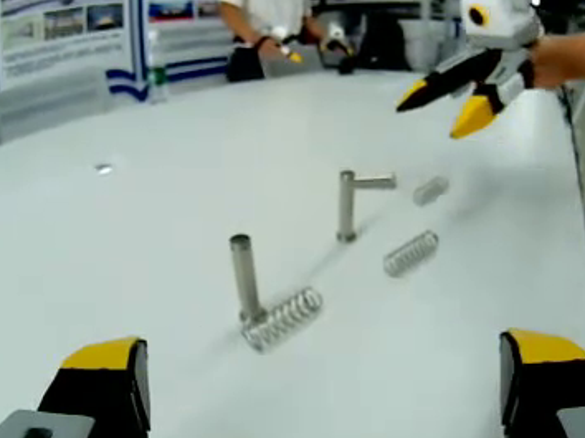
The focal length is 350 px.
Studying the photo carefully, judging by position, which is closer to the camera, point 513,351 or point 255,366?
point 513,351

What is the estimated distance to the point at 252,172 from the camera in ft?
1.409

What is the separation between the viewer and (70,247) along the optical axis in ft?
0.933

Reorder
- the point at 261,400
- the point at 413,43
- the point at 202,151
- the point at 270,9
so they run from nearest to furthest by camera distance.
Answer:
the point at 261,400 < the point at 202,151 < the point at 270,9 < the point at 413,43

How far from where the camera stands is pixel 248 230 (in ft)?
1.013

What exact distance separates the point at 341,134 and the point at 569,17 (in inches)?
206.01

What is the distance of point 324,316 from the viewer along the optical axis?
0.212 metres

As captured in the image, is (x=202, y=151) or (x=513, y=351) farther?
(x=202, y=151)

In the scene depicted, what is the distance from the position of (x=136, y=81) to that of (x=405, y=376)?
8.090 feet

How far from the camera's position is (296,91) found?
103.1 centimetres

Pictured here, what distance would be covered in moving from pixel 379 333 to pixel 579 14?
221.72 inches

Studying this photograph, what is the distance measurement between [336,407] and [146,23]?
2.509m

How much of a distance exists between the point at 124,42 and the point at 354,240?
2.322 metres

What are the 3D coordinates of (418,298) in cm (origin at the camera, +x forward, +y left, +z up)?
(21.9, -8.3, -5.5)

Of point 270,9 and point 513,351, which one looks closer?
point 513,351

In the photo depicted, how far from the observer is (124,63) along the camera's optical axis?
1985 millimetres

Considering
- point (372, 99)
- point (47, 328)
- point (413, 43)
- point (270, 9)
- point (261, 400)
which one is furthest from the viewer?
point (413, 43)

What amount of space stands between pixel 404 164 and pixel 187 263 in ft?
0.993

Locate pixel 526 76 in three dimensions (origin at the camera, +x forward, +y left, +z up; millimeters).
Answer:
(265, -228, 133)

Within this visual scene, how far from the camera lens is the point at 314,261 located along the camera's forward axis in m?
0.263

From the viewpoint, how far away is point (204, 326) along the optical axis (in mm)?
207

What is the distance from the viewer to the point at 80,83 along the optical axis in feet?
2.906

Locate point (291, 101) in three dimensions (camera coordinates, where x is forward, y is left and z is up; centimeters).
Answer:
(87.3, 0.4, 30.3)
